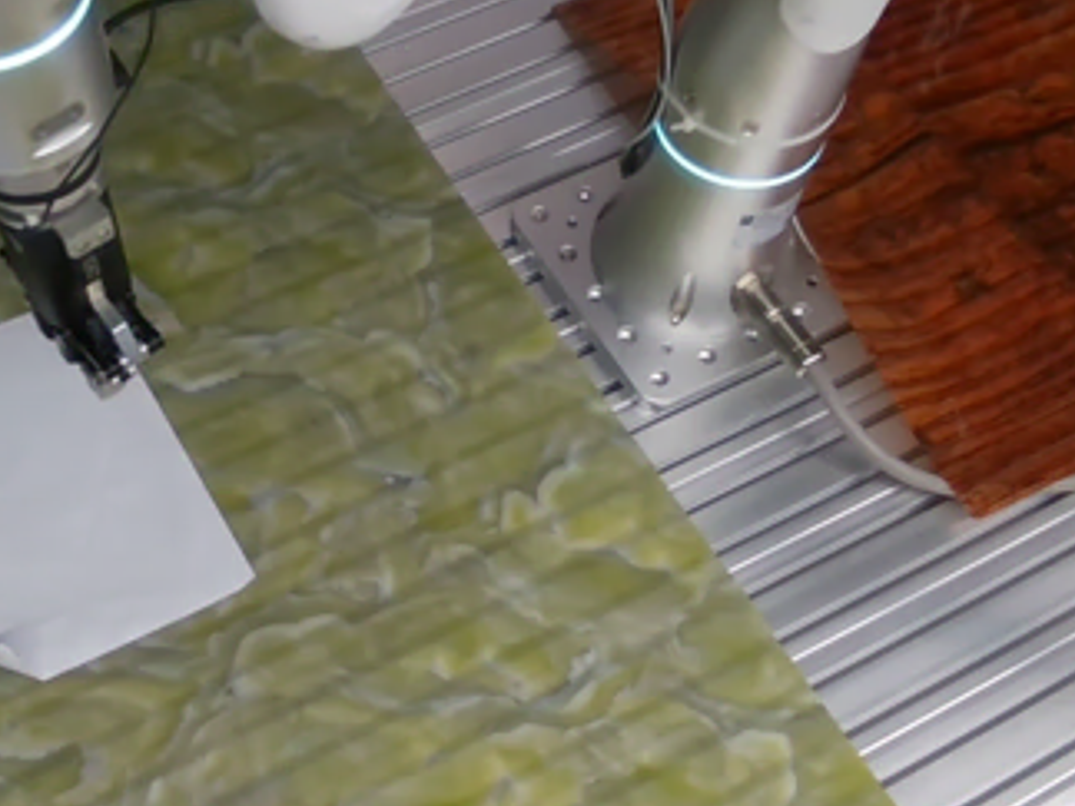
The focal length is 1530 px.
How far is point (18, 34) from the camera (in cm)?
66.2
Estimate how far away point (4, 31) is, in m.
0.66
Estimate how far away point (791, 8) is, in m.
0.94
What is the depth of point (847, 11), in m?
0.94
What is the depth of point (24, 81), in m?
0.69
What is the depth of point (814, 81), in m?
0.99
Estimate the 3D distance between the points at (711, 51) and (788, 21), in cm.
6.7
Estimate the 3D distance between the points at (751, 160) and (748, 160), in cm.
0.2
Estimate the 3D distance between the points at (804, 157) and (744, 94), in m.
0.09
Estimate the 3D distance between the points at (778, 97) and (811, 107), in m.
0.03
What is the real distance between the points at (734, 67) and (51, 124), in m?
0.49
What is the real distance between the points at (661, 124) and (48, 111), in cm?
53.9
